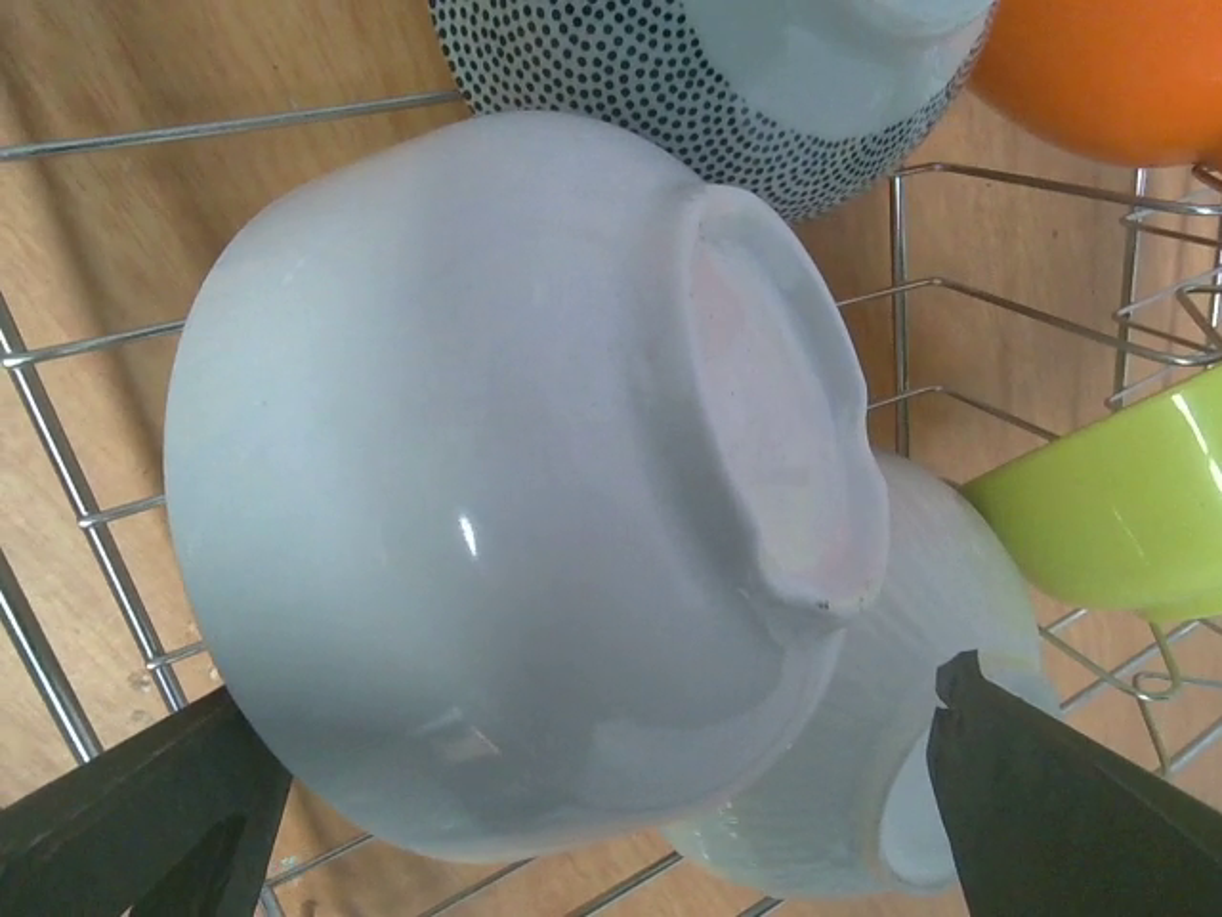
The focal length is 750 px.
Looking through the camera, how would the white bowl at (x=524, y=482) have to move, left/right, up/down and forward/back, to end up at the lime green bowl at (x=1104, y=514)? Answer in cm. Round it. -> right by 13 cm, down by 1 cm, forward by 12 cm
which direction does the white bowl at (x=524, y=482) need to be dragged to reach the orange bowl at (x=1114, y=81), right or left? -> right
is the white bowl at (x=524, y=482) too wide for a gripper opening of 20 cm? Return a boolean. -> false
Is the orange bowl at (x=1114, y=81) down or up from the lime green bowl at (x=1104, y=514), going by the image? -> up
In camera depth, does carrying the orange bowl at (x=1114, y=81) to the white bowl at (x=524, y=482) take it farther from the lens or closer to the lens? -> closer
